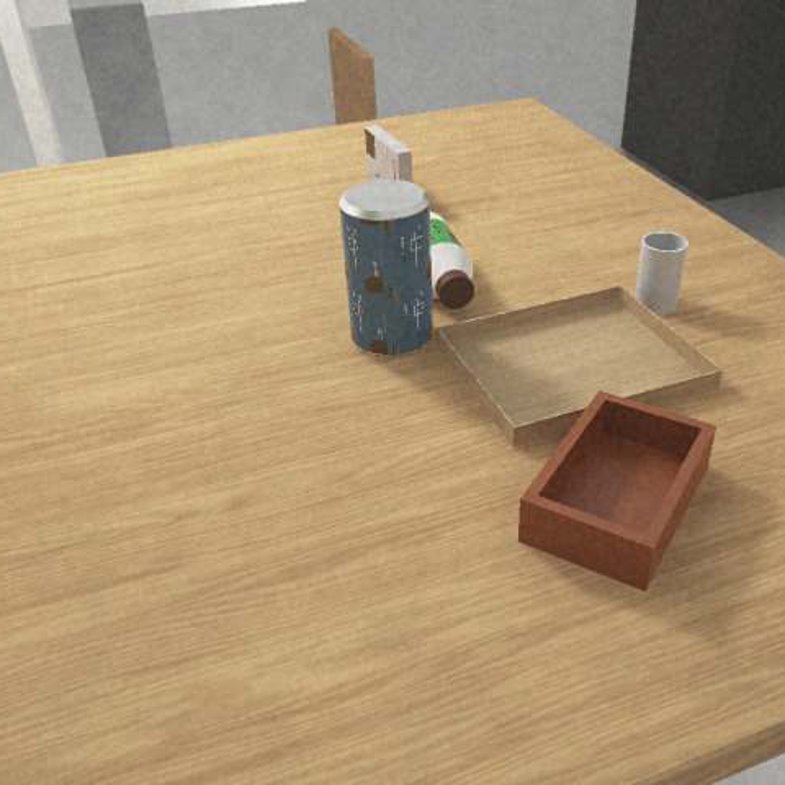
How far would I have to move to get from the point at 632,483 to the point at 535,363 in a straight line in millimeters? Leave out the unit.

151

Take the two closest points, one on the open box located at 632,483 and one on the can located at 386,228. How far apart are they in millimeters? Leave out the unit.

158

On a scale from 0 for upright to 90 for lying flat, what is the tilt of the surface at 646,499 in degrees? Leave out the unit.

90

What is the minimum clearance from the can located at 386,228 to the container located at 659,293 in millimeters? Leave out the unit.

176

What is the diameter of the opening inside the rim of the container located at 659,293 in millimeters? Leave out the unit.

33

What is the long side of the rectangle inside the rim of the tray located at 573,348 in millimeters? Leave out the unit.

165

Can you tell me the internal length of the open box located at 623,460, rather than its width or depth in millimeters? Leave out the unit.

105

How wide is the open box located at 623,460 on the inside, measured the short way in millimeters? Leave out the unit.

64

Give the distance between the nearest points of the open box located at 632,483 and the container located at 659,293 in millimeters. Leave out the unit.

170

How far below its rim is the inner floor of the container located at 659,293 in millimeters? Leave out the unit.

55

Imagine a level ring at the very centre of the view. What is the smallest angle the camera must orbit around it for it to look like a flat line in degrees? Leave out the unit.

36

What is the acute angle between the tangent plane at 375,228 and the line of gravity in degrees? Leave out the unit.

1

